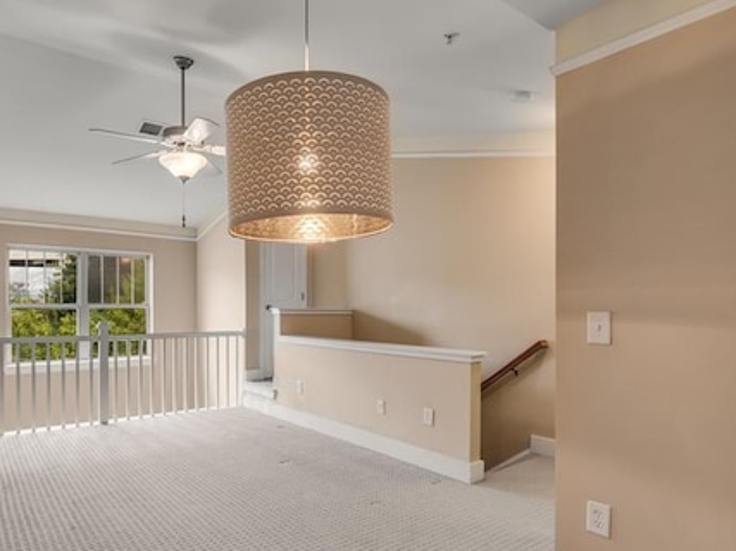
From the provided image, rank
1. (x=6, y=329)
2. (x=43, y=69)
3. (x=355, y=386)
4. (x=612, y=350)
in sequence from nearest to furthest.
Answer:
(x=612, y=350)
(x=43, y=69)
(x=355, y=386)
(x=6, y=329)

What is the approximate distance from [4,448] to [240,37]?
3504 millimetres

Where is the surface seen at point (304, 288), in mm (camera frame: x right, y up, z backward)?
(-732, -154, -5855)

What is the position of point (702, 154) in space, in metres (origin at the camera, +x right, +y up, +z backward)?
(1.06, 0.38, -1.88)

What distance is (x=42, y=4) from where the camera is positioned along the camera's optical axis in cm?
257

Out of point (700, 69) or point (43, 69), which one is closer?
point (700, 69)

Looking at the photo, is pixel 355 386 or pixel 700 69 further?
pixel 355 386

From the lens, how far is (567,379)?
2.17 meters

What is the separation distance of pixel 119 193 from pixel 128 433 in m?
2.73

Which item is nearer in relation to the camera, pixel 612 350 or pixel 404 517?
pixel 612 350

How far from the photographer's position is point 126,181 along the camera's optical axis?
535cm

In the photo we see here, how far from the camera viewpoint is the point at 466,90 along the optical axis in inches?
144

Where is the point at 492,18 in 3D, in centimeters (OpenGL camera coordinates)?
(58, 125, -275)

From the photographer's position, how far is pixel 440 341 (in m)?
4.78

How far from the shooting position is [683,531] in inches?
72.6

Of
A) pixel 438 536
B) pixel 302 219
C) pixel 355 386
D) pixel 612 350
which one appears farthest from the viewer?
pixel 355 386

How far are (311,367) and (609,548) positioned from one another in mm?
3100

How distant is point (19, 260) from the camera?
5.86m

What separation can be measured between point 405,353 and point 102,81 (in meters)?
2.86

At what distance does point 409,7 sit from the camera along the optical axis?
264cm

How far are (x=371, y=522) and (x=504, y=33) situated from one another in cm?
263

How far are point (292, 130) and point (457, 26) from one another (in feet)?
6.14

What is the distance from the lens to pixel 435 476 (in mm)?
3533
